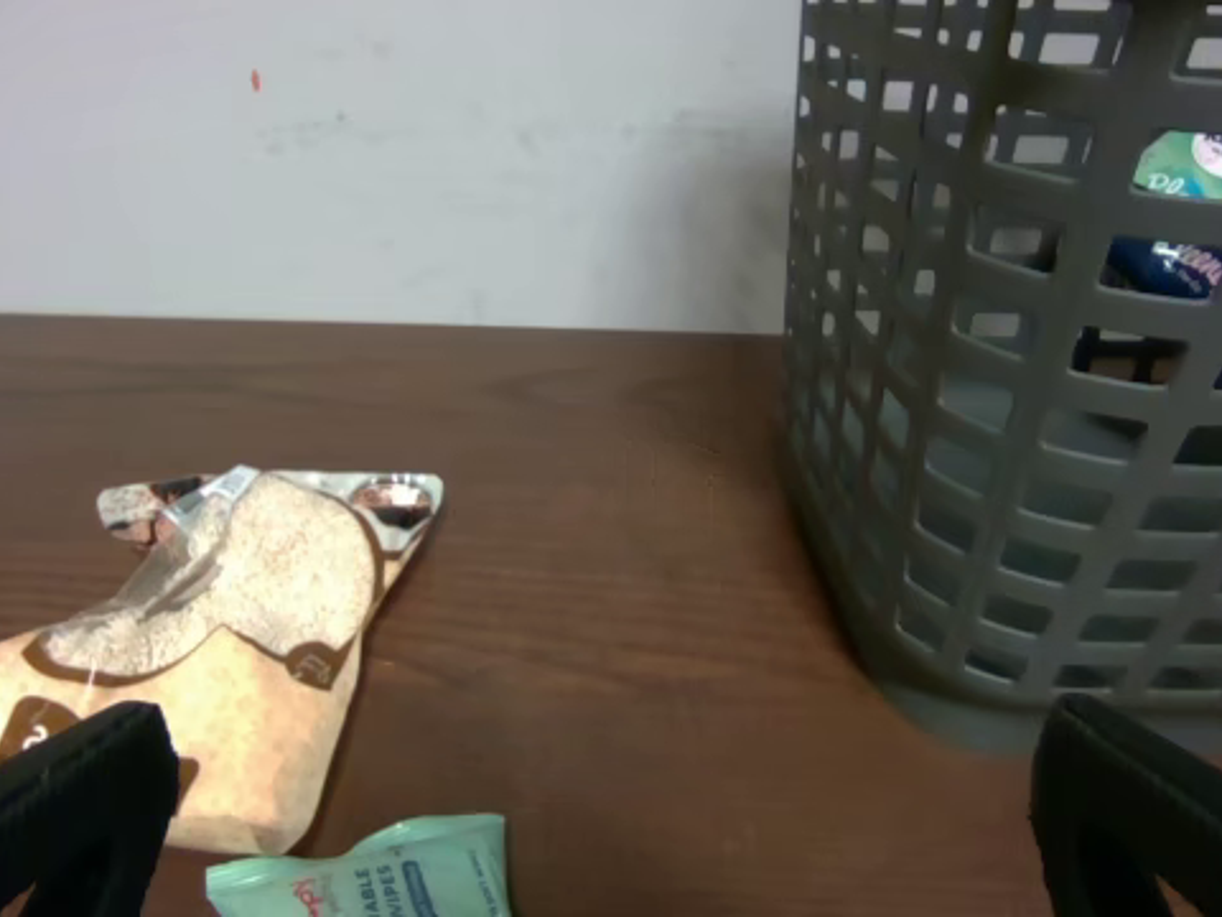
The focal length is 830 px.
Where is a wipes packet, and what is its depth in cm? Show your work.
Pixel: (367, 874)
Opposite edges: (210, 866), (505, 866)
Apparent size = 505 - 210 = 295 px
True size ≈ 8.4 cm
Distance from the camera = focal length · true size / apparent size = 830 · 8.4 / 295 = 23.6 cm
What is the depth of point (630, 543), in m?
0.403
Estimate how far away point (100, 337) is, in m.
0.591
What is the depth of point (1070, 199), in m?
0.182
